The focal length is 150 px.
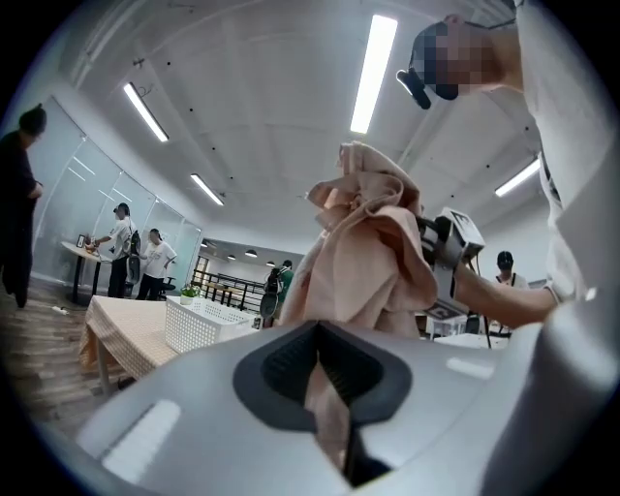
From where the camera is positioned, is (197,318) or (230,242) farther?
(230,242)

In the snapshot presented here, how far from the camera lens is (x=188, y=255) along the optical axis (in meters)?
3.74

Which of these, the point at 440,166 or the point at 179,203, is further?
the point at 179,203

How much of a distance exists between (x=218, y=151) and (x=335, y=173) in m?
2.85

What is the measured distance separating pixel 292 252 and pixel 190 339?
3.90 meters

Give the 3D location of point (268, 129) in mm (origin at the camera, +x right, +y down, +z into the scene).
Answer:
(-827, -2228, 2251)

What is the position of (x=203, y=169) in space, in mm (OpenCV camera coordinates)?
(-2909, -2098, 3099)

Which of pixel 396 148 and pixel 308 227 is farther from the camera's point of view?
pixel 308 227

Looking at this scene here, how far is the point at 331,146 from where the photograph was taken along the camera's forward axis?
249.6cm

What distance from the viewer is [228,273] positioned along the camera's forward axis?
5395 millimetres

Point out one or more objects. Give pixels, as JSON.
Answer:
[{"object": "cloth", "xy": [373, 253]}]

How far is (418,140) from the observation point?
169.6cm

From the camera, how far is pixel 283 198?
426.0 cm

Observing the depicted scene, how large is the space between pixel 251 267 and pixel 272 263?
89.2 cm

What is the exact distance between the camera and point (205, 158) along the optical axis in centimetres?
259.7

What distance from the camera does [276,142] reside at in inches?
100.33

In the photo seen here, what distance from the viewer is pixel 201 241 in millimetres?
4155

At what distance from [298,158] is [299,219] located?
201.1cm
